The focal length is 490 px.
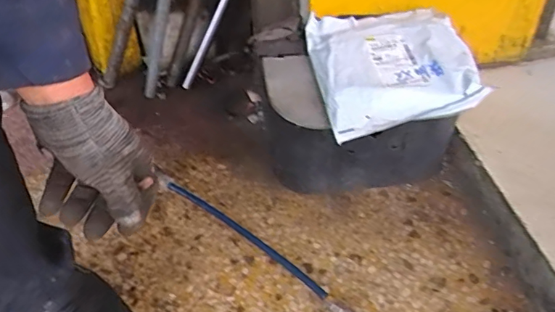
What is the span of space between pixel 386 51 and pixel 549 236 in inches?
15.67

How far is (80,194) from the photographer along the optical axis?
1.389 ft

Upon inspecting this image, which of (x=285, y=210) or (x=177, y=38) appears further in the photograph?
(x=177, y=38)

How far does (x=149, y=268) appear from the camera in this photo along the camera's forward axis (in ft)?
2.713

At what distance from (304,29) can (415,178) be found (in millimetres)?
361

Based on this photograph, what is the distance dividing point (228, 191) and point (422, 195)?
1.228 feet

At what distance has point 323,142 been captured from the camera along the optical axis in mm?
878

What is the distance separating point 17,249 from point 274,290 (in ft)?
1.422

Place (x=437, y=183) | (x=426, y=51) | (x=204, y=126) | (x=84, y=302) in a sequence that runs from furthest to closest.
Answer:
(x=204, y=126) → (x=437, y=183) → (x=426, y=51) → (x=84, y=302)

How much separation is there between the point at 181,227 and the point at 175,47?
48.6cm

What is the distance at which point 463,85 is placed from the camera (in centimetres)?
80.7

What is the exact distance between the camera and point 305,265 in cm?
83.4

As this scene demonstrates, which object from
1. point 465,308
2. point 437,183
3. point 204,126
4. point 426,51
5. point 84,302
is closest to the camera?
point 84,302

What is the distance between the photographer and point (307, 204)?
92.7 centimetres

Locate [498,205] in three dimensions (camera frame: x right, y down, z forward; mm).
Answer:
(374, 84, 856)

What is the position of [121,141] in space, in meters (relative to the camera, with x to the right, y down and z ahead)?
(-0.119, -0.011, 0.368)

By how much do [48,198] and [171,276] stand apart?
17.23 inches

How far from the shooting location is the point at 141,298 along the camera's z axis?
31.04 inches

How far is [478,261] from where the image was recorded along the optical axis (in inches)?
33.12

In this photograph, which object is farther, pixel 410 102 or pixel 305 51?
pixel 305 51

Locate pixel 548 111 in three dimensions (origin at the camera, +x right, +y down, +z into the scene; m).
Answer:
(0.601, -0.100, 1.121)

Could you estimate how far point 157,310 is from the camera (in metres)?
0.775

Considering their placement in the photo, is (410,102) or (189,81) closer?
(410,102)
